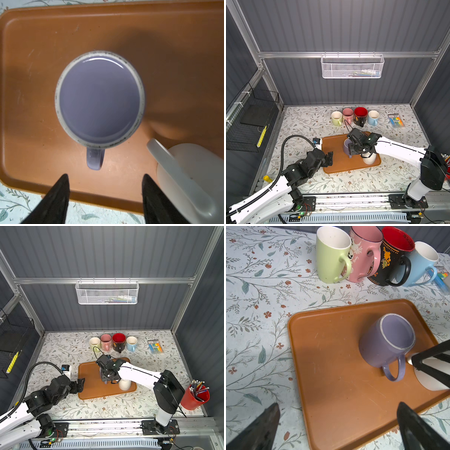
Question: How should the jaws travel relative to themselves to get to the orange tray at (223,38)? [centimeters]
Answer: right: 15.2 centimetres, then up: 9.1 centimetres, then forward: 11.6 centimetres

